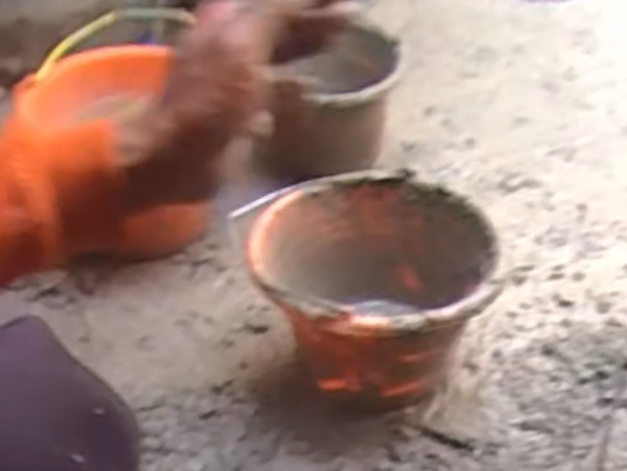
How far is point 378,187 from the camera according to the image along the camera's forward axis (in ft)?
2.842

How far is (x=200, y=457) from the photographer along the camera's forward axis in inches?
31.98

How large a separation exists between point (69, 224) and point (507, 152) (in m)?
0.955

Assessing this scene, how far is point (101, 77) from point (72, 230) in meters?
0.668

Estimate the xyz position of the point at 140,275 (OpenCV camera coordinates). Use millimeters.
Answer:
(-222, 51, 1059)

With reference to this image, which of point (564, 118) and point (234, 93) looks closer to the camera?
point (234, 93)

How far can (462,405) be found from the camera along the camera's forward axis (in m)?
0.841

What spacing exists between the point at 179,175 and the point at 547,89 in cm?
113.1

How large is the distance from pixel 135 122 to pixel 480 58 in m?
1.183

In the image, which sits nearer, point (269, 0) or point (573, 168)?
point (269, 0)

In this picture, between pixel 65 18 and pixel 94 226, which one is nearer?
pixel 94 226

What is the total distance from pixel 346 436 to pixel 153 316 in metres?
0.308

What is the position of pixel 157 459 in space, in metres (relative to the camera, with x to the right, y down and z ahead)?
(-0.152, 0.218, 0.806)

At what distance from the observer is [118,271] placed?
106.5 centimetres

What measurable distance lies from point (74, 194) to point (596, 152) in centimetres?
106.0

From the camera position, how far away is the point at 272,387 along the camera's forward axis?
35.66 inches

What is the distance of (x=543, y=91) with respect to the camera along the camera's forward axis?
1.404 meters

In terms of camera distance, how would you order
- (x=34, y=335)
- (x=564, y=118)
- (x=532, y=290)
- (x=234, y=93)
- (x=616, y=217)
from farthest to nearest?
(x=564, y=118) > (x=616, y=217) > (x=532, y=290) > (x=234, y=93) > (x=34, y=335)

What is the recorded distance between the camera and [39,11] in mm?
1342

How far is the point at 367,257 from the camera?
92.1cm

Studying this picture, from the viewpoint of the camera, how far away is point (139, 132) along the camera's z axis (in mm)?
389

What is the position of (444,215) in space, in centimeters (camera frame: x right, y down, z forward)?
(13.5, -2.1, 85.2)

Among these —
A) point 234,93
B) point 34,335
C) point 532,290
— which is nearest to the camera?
point 34,335
